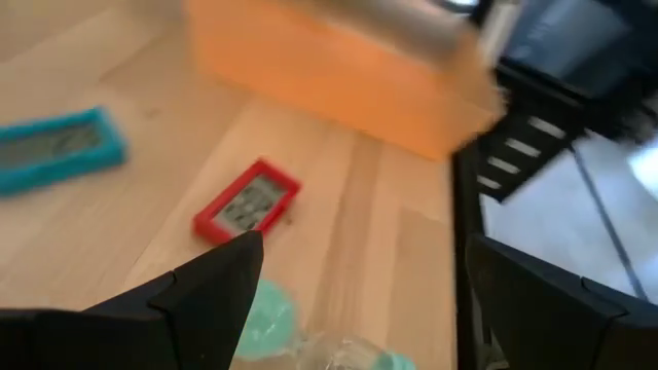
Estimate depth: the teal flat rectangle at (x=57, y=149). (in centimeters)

17.7

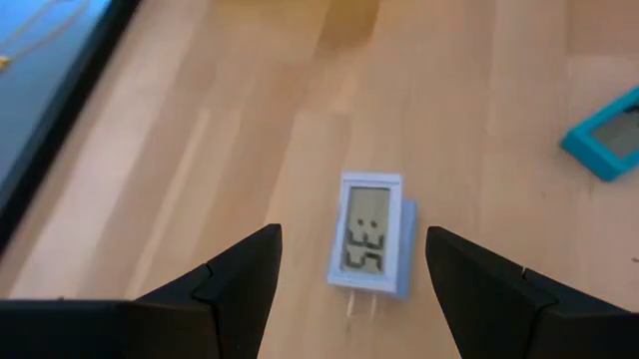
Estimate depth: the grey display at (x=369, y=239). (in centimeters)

16.9

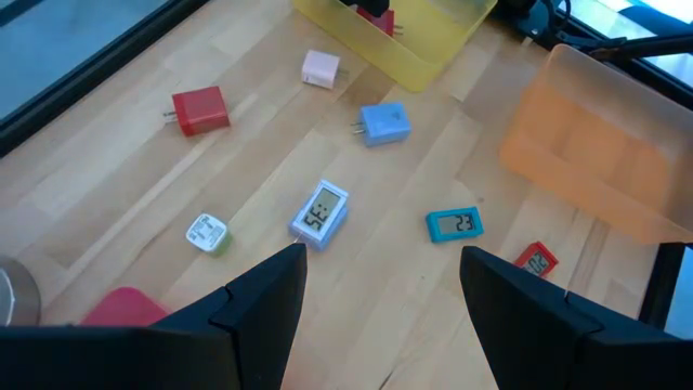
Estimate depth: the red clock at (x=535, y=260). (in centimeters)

42.1

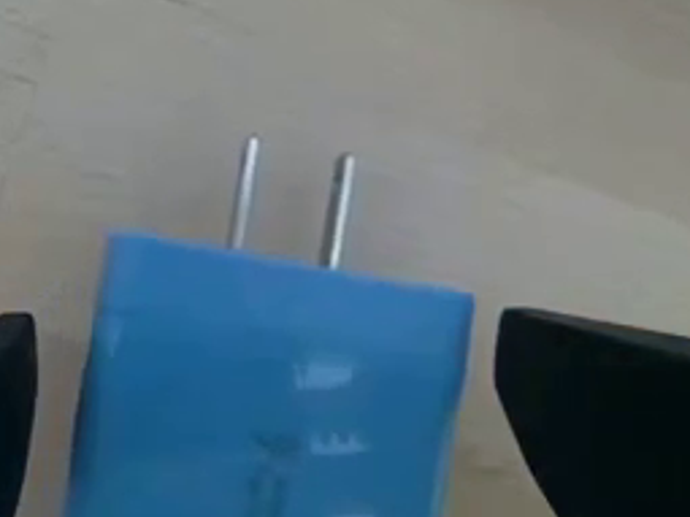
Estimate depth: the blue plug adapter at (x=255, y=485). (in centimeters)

10.4

